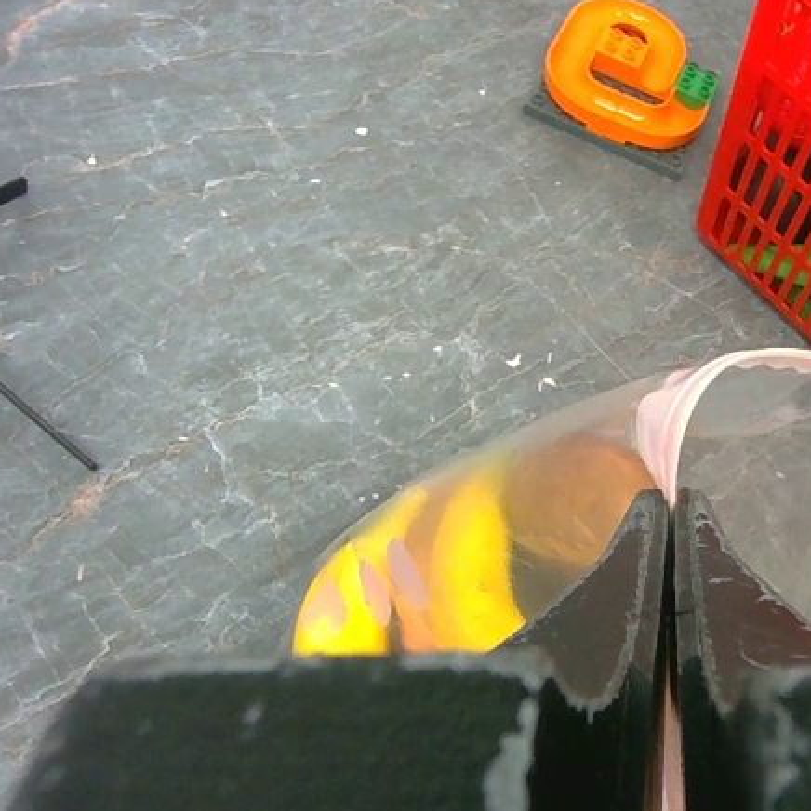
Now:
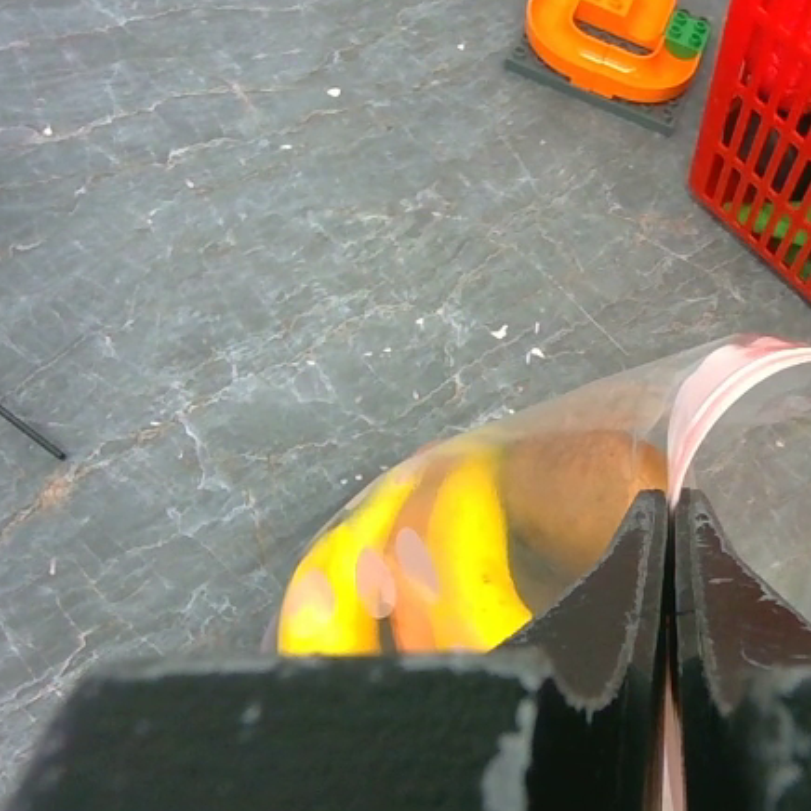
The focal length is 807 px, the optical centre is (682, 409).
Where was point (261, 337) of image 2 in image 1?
[286, 359]
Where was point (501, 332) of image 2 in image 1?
[515, 361]
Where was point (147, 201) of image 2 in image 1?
[183, 229]
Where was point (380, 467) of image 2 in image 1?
[396, 486]
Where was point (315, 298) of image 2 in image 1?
[339, 324]
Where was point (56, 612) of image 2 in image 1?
[82, 617]
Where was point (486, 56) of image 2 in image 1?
[506, 101]
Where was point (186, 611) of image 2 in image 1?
[207, 619]
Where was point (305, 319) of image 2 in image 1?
[329, 343]
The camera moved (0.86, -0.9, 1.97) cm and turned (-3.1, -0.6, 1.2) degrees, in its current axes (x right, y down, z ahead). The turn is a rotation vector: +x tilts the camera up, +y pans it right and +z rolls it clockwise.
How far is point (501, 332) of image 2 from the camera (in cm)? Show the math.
Same point in image 1: (515, 361)
Lens distortion: small
Corrected for the turn = (515, 361) rotated by (3.1, 0.6, -1.2) degrees = (522, 321)
Parallax in x = 522 − 501 = 21 px
Pixels from centre = 522 − 682 = -160 px
Depth = (focal length × move right − pixels from centre × move ahead) ÷ parallax = (807 × 0.86 − (-160) × 1.97) ÷ 21 = (694.02 − (-315.2)) ÷ 21 = 1009.22 ÷ 21 = 48.1 cm
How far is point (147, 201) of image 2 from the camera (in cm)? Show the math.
Same point in image 1: (183, 229)
Lens distortion: small
Corrected for the turn = (183, 229) rotated by (3.1, 0.6, -1.2) degrees = (184, 194)
Parallax in x = 184 − 147 = 37 px
Pixels from centre = 184 − 682 = -498 px
Depth = (focal length × move right − pixels from centre × move ahead) ÷ parallax = (807 × 0.86 − (-498) × 1.97) ÷ 37 = (694.02 − (-981.06)) ÷ 37 = 1675.08 ÷ 37 = 45.3 cm
